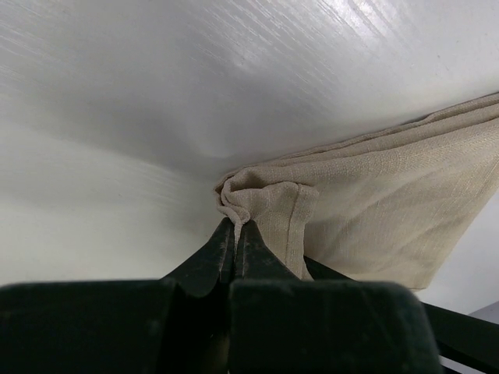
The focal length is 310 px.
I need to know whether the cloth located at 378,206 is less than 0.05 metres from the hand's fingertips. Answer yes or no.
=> no
